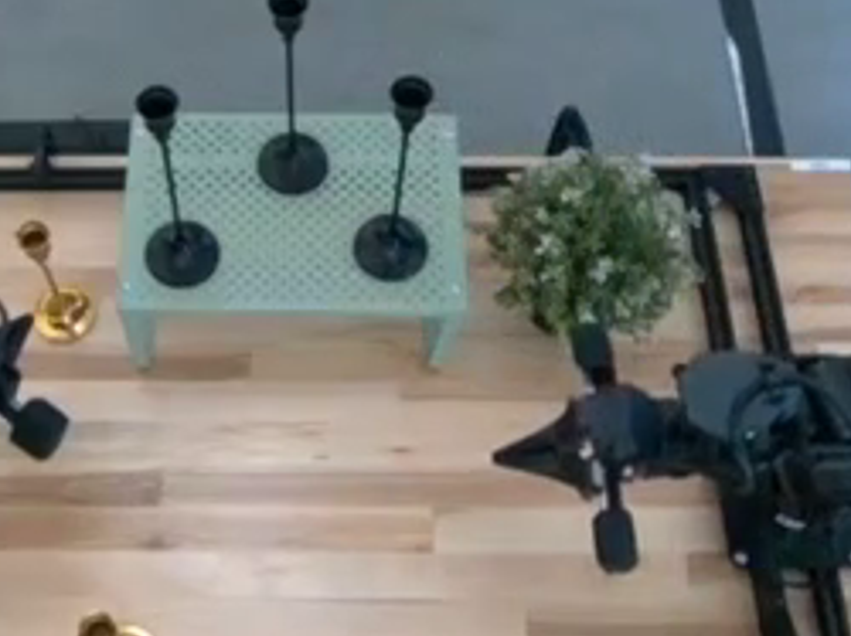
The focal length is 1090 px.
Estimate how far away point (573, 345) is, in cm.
85.9
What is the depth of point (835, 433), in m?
0.766
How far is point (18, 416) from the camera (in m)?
0.903
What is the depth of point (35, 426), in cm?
90.2
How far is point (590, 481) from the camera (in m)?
0.831
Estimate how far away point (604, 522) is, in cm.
80.1
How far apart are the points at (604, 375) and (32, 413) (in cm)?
46.7
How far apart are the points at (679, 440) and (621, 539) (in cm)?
8.5
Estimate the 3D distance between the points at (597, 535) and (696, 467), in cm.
9.2
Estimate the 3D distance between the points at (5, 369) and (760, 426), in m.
0.591
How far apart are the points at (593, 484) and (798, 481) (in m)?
0.212
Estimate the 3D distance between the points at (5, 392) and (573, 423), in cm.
46.7
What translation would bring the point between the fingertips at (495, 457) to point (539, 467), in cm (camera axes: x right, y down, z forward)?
3.0, 0.5, -2.7
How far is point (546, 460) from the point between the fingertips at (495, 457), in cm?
4.5
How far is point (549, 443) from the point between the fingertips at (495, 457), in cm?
4.6
